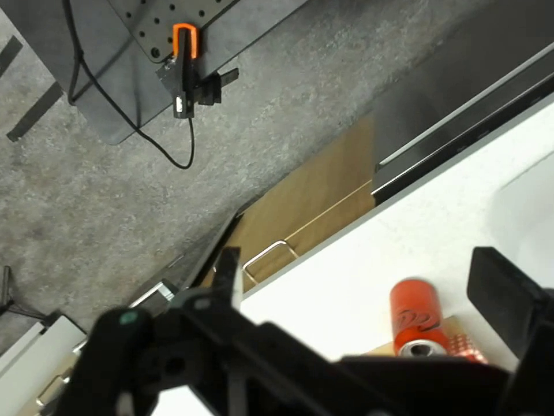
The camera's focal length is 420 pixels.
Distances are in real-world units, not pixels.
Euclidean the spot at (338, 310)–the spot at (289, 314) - 8 centimeters
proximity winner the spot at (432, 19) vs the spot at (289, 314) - The spot at (289, 314)
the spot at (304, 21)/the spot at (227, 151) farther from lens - The spot at (227, 151)
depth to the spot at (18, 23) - 56 centimeters
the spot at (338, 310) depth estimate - 65 centimeters
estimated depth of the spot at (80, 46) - 53 centimeters
